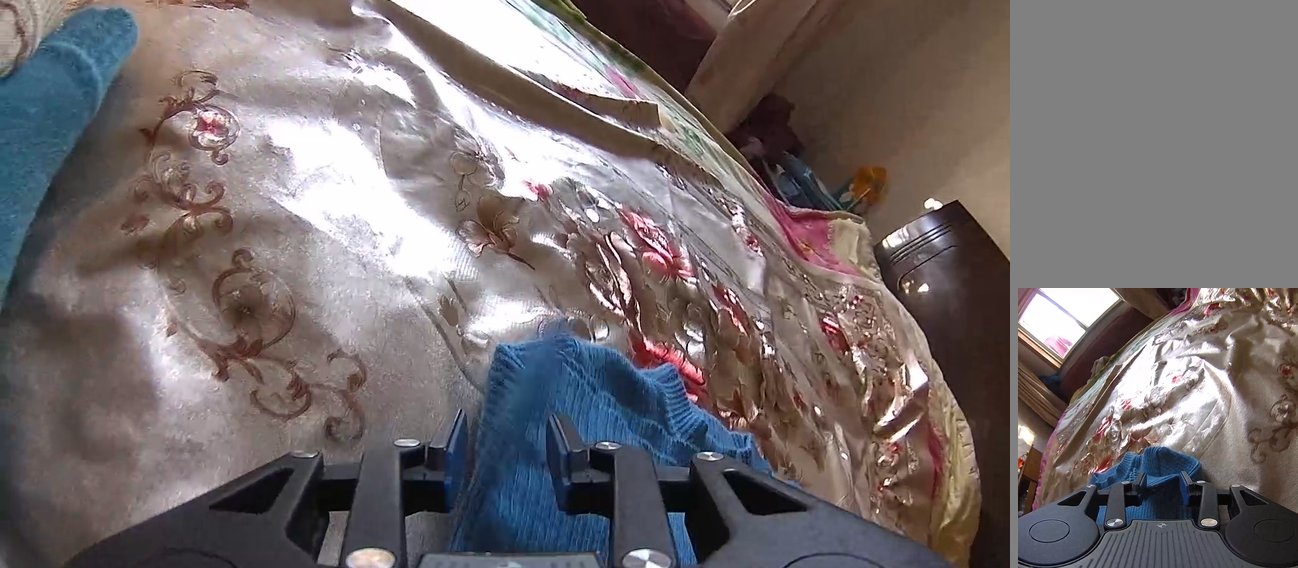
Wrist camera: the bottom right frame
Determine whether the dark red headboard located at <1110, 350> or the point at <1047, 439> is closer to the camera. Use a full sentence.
Comparing the dark red headboard located at <1110, 350> and the point at <1047, 439>, the smaller distance from the camera belongs to the dark red headboard located at <1110, 350>.
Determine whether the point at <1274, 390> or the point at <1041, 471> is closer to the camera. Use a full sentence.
Comparing the point at <1274, 390> and the point at <1041, 471>, the smaller distance from the camera belongs to the point at <1274, 390>.
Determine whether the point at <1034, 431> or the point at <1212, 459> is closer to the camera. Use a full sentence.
Comparing the point at <1034, 431> and the point at <1212, 459>, the smaller distance from the camera belongs to the point at <1212, 459>.
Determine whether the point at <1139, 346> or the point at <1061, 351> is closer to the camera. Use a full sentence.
Comparing the point at <1139, 346> and the point at <1061, 351>, the smaller distance from the camera belongs to the point at <1139, 346>.
